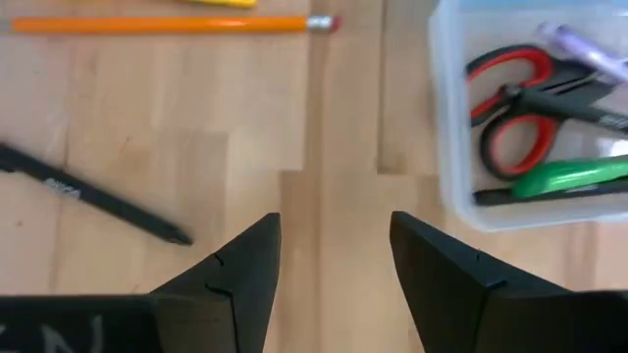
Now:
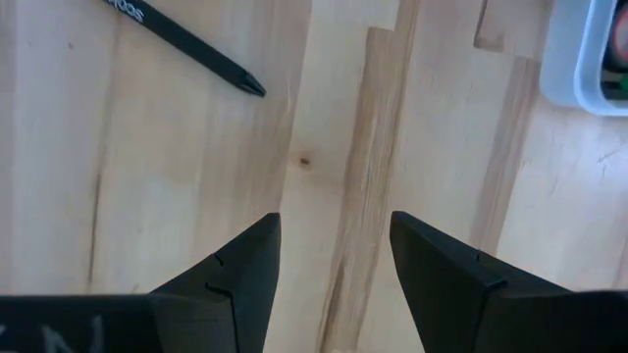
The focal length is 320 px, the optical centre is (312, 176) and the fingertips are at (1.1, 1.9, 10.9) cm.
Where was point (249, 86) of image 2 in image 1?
[178, 239]
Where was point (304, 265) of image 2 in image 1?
out of view
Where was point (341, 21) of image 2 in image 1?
[254, 170]
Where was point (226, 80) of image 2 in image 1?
[157, 236]
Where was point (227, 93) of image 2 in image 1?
[159, 247]
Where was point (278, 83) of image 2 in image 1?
[203, 232]
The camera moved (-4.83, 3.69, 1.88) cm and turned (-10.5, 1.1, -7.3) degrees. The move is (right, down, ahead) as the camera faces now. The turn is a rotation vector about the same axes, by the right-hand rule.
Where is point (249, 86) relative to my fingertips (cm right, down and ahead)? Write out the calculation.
Same point in image 1: (178, 239)
Lens distortion: small
Without the rotation = (178, 239) rotated by (10.5, -1.1, 7.3) degrees = (169, 162)
Parallax in x = 169 − 249 = -80 px
Pixels from centre = 169 − 312 = -143 px
Depth = (focal length × move right − pixels from centre × move ahead) / parallax = (320 × (-4.83) − (-143) × 1.88) / (-80) = (-1545.6 − (-268.84)) / (-80) = -1276.76 / (-80) = 16.0 cm
Right of the camera = (x − centre x) × depth / focal length = (249 − 312) × 16.0 / 320 = -3.1 cm
Down from the camera = (y − centre y) × depth / focal length = (86 − 176) × 16.0 / 320 = -4.5 cm
Offset = (right, down, depth) − fingertips = (-3.1, -4.5, 16.0) − (1.1, 1.9, 10.9) = (-4.2, -6.4, 5.1) cm
Between the fingers? no
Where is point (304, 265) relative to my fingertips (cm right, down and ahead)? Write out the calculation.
Same point in image 1: out of view, so can't triangulate
Depth ≈ 18.1 cm
Right of the camera = (x − centre x) × depth / focal length = (304 − 312) × 18.1 / 320 = -0.5 cm
Down from the camera = (y − centre y) × depth / focal length = (265 − 176) × 18.1 / 320 = 5.0 cm
Offset = (right, down, depth) − fingertips = (-0.5, 5.0, 18.1) − (1.1, 1.9, 10.9) = (-1.6, 3.1, 7.2) cm
Between the fingers? no
